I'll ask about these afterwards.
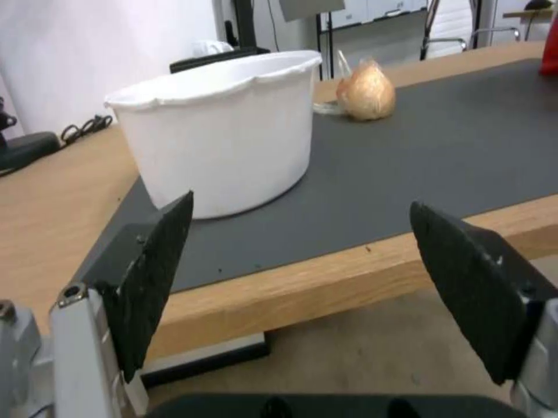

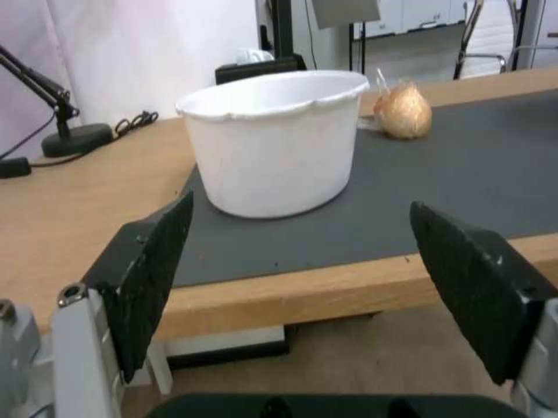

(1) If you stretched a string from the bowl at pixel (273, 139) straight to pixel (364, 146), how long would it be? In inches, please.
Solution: 9.2
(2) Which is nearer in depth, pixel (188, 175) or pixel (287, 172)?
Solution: pixel (287, 172)
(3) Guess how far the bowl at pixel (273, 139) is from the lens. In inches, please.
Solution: 10.1
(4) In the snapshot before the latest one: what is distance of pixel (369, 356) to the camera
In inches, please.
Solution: 41.2
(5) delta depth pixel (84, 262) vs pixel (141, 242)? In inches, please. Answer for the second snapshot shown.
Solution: 7.7
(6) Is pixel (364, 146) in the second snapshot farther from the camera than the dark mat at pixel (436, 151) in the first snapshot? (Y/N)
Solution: Y
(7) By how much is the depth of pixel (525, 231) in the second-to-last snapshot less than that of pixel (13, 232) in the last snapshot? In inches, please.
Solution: 6.2
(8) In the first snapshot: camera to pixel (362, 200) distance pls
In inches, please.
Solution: 10.1
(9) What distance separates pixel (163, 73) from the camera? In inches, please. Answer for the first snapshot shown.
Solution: 29.4
